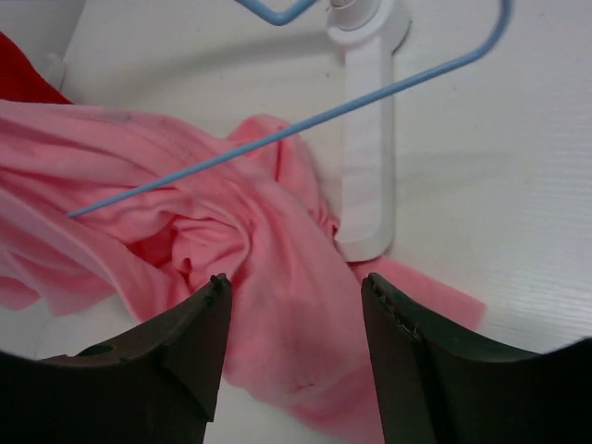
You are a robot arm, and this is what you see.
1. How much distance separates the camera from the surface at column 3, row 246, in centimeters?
21.4 centimeters
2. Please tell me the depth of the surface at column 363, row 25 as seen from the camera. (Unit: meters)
0.256 meters
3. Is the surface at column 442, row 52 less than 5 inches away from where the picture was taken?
No
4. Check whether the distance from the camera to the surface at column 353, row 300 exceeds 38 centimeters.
No
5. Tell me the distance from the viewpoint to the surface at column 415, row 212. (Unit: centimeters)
22.8 centimeters
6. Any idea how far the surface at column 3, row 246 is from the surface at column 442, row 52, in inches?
12.1 inches
